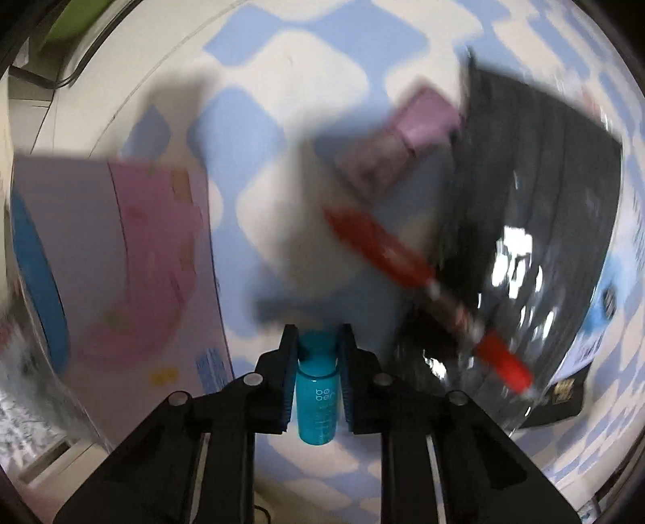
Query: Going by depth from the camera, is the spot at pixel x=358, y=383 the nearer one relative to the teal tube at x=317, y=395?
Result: yep
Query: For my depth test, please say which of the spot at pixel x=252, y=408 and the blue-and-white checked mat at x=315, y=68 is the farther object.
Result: It's the blue-and-white checked mat at x=315, y=68.
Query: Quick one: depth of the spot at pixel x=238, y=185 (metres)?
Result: I'd say 0.128 metres.
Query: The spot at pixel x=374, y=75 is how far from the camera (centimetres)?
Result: Roughly 9.7 centimetres from the viewpoint.
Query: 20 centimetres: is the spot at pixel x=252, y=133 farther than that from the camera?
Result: nope
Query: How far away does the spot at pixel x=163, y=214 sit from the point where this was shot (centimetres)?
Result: Maybe 9.8 centimetres.
